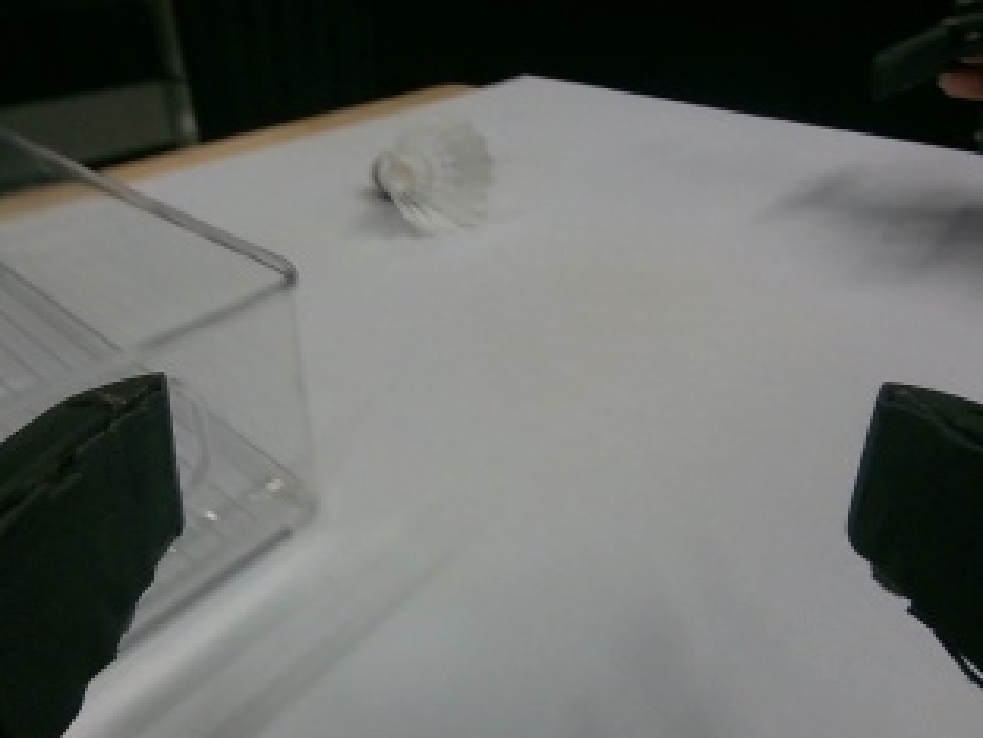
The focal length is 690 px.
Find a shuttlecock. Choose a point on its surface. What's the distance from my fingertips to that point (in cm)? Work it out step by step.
Where the fingertips would meet: pixel (509, 424), depth ≈ 11.4 cm
Shuttlecock: pixel (433, 171), depth ≈ 38.7 cm
Ahead = object depth - fingertip depth = 38.7 - 11.4 = 27.3 cm
Right of the fingertips ≈ -2.0 cm
Down from the fingertips ≈ -12.5 cm
Straight-line distance = sqrt(ahead^2 + right^2 + down^2) = sqrt(27.3^2 + (-2.0)^2 + (-12.5)^2) = 30.1 cm
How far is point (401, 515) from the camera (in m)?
0.20
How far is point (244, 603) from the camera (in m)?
0.18
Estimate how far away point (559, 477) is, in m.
0.22
